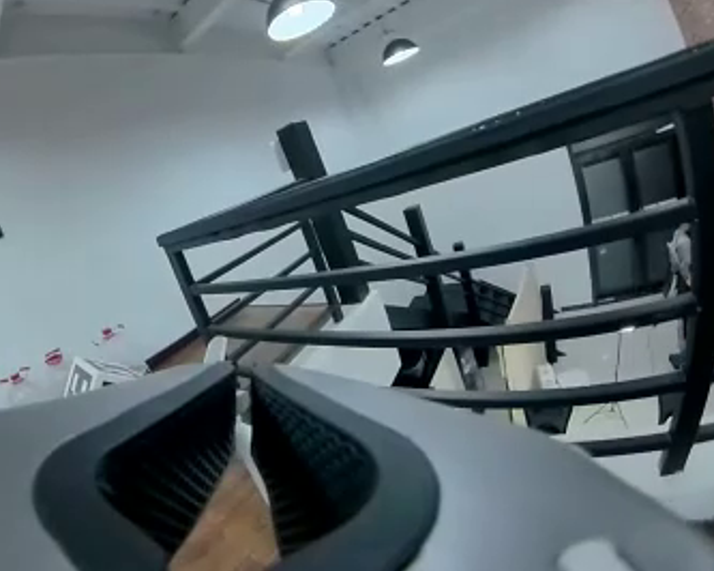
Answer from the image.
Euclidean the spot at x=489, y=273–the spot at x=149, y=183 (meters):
5.33
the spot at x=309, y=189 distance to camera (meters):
0.70
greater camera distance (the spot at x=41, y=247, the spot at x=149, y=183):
spot at x=149, y=183
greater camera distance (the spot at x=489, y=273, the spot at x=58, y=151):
spot at x=489, y=273
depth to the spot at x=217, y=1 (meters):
1.90
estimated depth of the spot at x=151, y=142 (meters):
2.13
